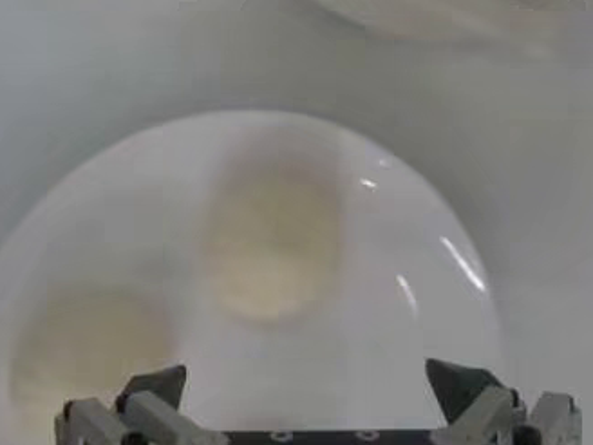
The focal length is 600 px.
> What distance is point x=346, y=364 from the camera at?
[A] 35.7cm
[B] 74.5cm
A
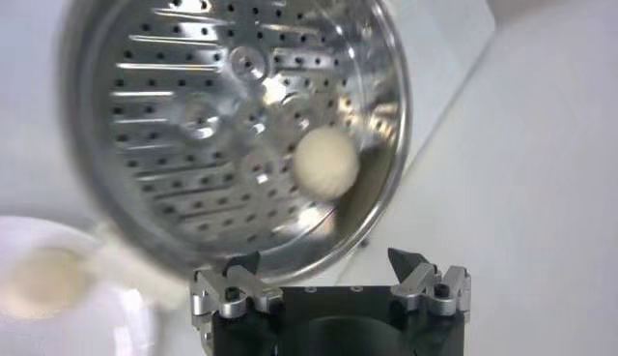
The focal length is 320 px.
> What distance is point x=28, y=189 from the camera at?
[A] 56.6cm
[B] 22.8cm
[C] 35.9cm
C
